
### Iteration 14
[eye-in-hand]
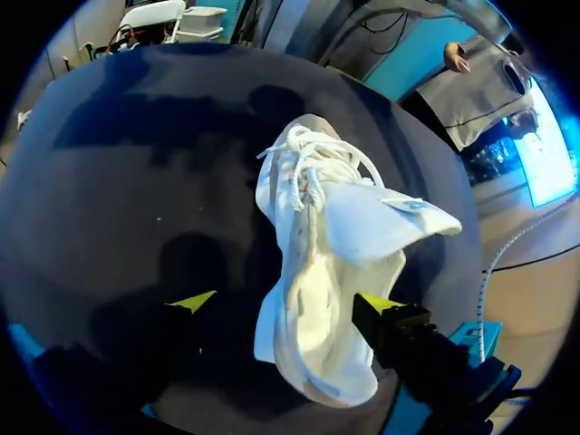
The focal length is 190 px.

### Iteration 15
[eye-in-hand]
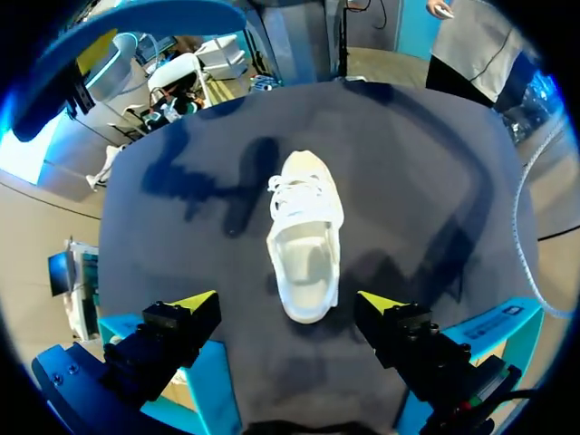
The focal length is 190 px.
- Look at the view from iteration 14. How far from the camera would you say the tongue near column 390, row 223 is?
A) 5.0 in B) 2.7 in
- B
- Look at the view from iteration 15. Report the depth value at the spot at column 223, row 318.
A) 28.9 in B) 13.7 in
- B
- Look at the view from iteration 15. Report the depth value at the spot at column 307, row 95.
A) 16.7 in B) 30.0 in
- A
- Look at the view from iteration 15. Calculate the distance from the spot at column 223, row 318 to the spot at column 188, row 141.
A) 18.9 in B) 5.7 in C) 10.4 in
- A
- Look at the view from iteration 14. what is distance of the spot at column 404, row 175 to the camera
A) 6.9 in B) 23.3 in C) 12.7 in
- C
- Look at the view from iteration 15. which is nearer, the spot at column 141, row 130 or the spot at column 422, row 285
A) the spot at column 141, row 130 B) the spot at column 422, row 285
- B
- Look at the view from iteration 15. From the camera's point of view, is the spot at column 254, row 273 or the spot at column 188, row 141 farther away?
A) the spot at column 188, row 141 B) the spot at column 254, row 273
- A
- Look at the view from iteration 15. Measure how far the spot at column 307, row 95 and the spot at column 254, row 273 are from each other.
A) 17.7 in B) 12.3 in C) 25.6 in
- A
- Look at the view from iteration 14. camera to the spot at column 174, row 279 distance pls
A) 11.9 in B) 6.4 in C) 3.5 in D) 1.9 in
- B
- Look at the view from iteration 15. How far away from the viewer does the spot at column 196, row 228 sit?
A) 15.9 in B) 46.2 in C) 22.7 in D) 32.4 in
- A
